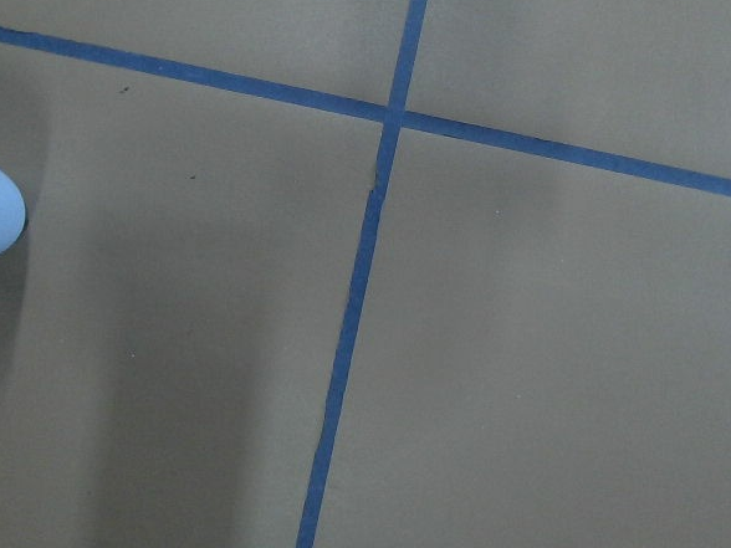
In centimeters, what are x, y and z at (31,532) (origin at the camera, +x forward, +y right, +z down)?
(34.5, -20.2, 15.7)

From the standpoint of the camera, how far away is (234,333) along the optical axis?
346mm

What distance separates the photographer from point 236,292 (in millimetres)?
345

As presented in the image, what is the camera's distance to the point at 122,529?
0.35 meters

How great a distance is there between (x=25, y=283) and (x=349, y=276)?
0.19 m

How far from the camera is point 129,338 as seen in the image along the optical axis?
1.126ft

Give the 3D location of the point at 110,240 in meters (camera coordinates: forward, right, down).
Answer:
(0.341, -0.153, -0.020)

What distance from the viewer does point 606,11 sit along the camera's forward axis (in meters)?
0.35

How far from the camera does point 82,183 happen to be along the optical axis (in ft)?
1.11

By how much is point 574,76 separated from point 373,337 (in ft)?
0.66

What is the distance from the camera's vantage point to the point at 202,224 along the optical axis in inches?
13.49

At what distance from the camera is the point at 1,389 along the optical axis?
341 millimetres

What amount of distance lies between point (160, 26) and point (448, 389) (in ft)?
0.91

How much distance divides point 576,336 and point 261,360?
0.631 feet

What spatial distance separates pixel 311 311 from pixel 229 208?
79 mm

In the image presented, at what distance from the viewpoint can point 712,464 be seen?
0.36 metres

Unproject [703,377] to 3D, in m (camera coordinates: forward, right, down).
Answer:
(0.359, 0.209, 0.064)

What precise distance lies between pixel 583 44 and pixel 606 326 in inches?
6.78
